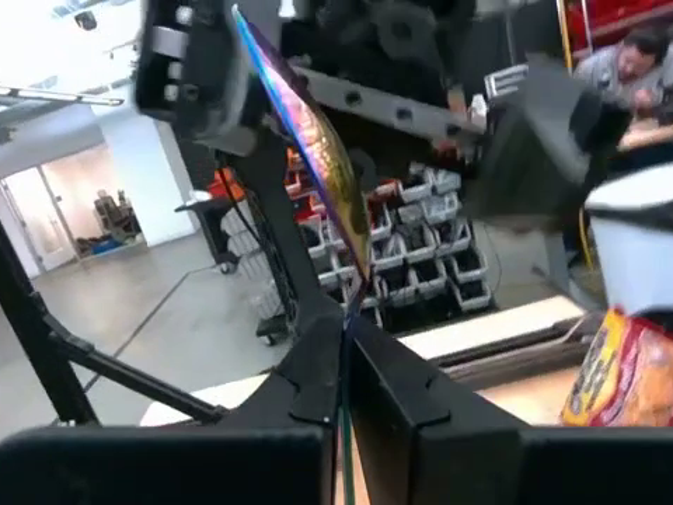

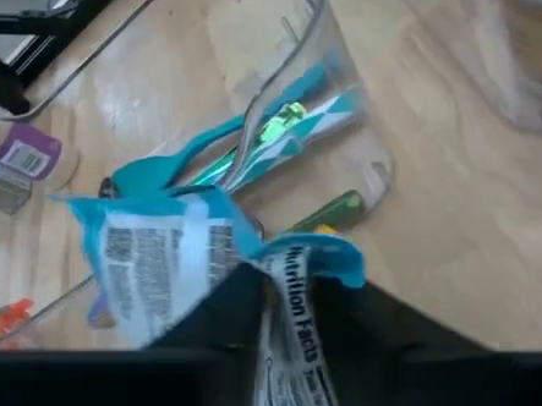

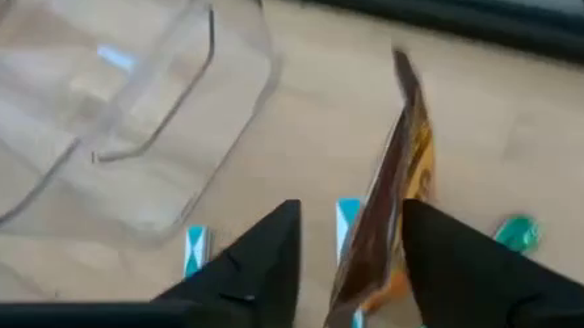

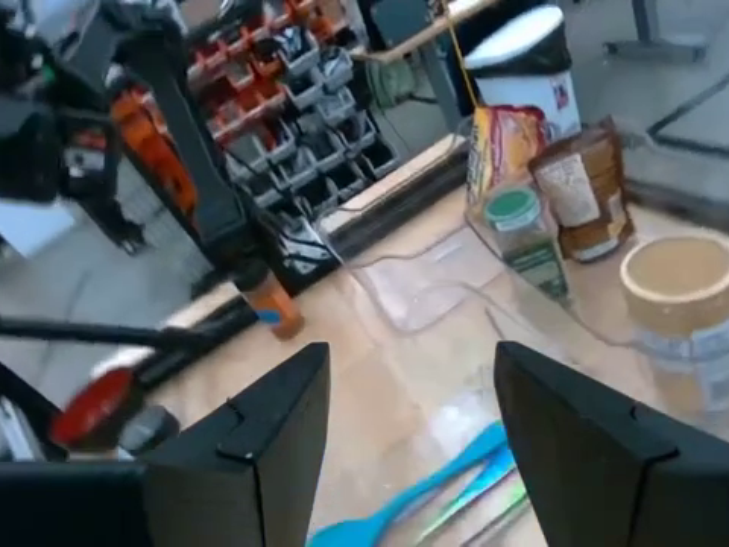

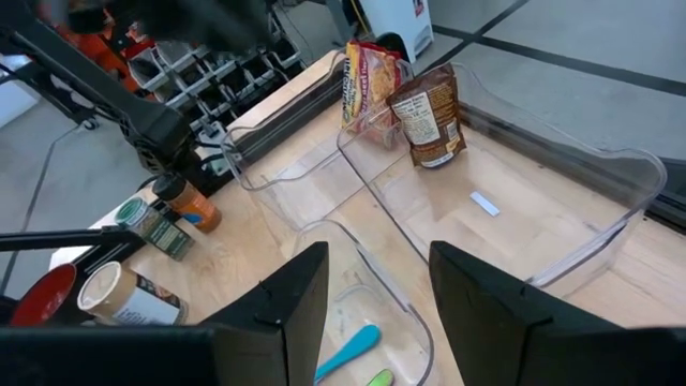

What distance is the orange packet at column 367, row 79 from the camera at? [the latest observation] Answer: 0.48 meters.
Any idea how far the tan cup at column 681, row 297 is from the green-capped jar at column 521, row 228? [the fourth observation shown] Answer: 0.15 meters.
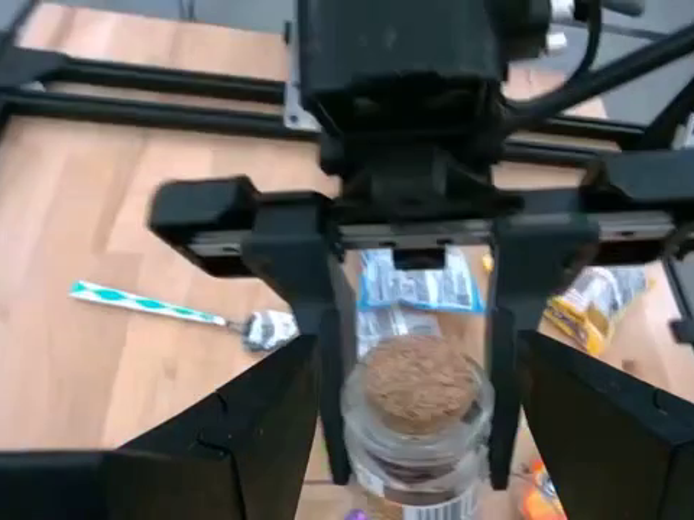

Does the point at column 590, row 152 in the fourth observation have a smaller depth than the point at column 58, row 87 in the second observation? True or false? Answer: True.
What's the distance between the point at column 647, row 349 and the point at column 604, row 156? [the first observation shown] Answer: 0.33 meters.
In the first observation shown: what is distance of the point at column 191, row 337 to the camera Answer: 3.22 meters.
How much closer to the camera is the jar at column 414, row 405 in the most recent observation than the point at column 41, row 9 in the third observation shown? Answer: 0.24 meters.
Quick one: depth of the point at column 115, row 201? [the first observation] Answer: 4.87 meters.
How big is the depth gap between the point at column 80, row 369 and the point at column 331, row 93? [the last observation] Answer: 0.27 meters.
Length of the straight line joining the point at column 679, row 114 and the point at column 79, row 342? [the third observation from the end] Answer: 2.45 meters.
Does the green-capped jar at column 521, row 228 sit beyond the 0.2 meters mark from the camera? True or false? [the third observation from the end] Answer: True.
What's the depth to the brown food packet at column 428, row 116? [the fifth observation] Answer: 0.39 meters.
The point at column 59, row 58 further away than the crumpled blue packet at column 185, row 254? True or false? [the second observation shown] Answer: True.
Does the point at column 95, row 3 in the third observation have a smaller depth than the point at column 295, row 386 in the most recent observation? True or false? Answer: False.
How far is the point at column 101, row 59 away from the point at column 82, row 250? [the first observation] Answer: 2.04 meters.
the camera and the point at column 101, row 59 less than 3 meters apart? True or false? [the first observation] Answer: False.
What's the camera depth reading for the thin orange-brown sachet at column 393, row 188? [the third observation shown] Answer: 0.10 meters.
